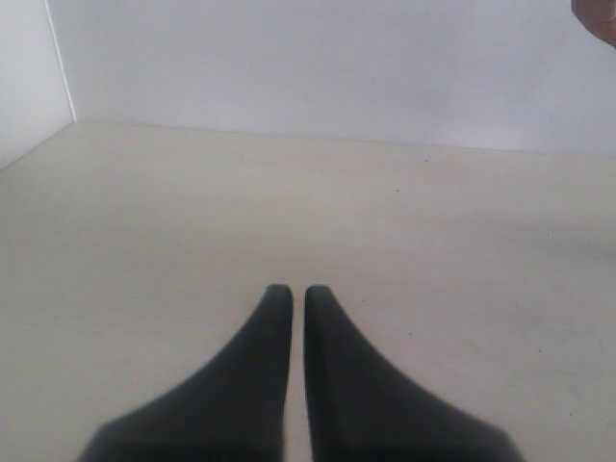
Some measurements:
Which is closer: point column 538, row 50, point column 507, row 313? Point column 507, row 313
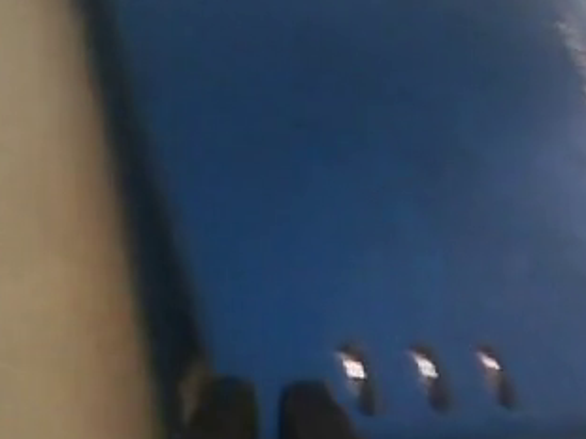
Which is closer: point column 392, row 211, point column 117, row 411? Point column 117, row 411
